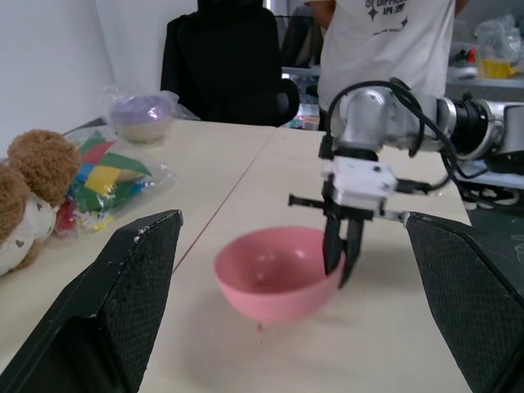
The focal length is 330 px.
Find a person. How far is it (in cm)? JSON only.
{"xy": [386, 41], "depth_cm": 89.7}
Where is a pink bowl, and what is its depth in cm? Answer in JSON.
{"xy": [275, 275], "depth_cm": 33.5}
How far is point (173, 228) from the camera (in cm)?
9.7
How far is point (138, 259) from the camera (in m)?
0.070
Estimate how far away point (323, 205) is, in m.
0.316
